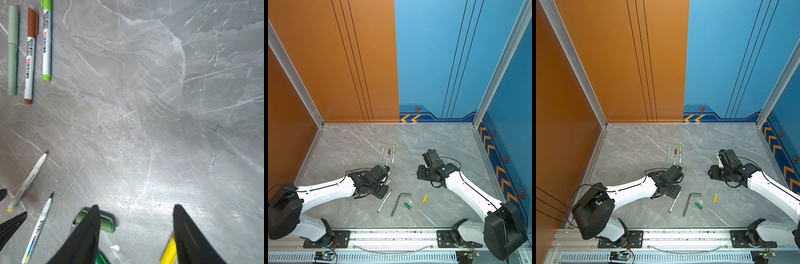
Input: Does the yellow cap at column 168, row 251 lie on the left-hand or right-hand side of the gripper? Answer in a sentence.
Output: From the hand's current position, the yellow cap at column 168, row 251 is to the right.
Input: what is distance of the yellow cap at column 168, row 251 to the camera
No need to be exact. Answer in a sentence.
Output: Relative to the camera, the yellow cap at column 168, row 251 sits at a depth of 176 mm.
